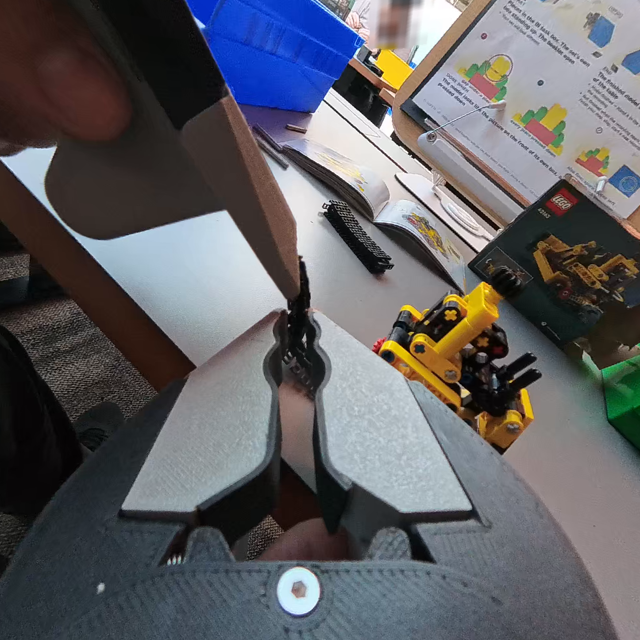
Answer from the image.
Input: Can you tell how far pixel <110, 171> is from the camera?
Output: 9.6 cm
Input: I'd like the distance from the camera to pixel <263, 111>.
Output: 41.0 cm
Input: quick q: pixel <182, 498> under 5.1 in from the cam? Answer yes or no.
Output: yes
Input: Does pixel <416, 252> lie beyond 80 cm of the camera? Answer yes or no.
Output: no
